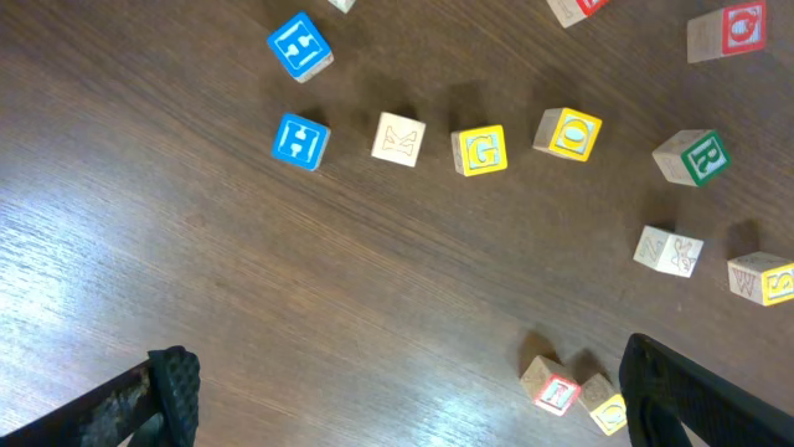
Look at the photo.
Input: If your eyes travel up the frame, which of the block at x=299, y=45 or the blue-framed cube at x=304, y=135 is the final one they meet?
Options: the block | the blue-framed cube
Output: the block
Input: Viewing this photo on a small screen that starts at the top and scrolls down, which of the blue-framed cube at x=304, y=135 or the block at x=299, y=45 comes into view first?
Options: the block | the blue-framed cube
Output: the block
